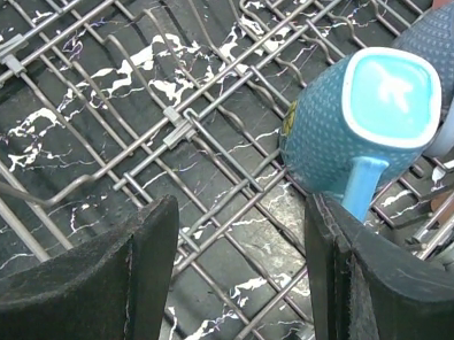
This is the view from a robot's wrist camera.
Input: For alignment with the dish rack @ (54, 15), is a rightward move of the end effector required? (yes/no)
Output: No.
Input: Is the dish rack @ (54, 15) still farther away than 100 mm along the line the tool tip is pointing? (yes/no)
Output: Yes.
